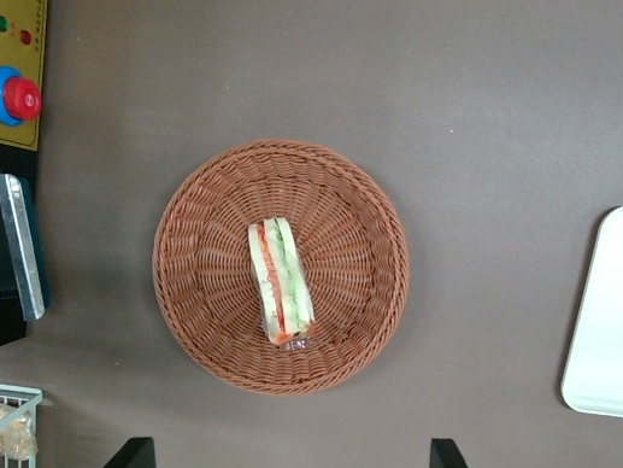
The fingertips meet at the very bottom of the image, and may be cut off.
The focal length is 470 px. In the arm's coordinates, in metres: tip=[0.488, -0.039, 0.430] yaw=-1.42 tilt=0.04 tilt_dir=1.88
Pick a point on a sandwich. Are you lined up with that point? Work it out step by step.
Sandwich: at (288, 314)
Where the gripper would land: (334, 279)
Offset right in the image ≈ -0.045 m
Offset up in the image ≈ -0.022 m
Image right, in the arm's axes = (cos(yaw), sin(yaw)) = (cos(-1.42), sin(-1.42)) = (0.150, -0.989)
Image up, in the arm's axes = (-sin(yaw), cos(yaw)) = (0.989, 0.150)
Move = offset right * image right + offset up * image up = -0.045 * (0.150, -0.989) + (-0.022) * (0.989, 0.150) = (-0.029, 0.041) m
New position = tip + move = (0.488, -0.039) + (-0.029, 0.041) = (0.459, 0.002) m
Length of the move = sqrt((-0.029)^2 + 0.041^2) = 0.050 m
Lined up (within 0.02 m)? 0.050 >= 0.02, so no
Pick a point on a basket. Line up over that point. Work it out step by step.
Basket: at (347, 229)
Where the gripper would land: (334, 279)
Offset right in the image ≈ 0.016 m
Offset up in the image ≈ 0.060 m
Image right, in the arm's axes = (cos(yaw), sin(yaw)) = (cos(-1.42), sin(-1.42)) = (0.150, -0.989)
Image up, in the arm's axes = (-sin(yaw), cos(yaw)) = (0.989, 0.150)
Move = offset right * image right + offset up * image up = 0.016 * (0.150, -0.989) + 0.060 * (0.989, 0.150) = (0.062, -0.007) m
New position = tip + move = (0.488, -0.039) + (0.062, -0.007) = (0.550, -0.046) m
Length of the move = sqrt(0.062^2 + (-0.007)^2) = 0.062 m
Lined up already (within 0.02 m)? 0.062 >= 0.02, so no
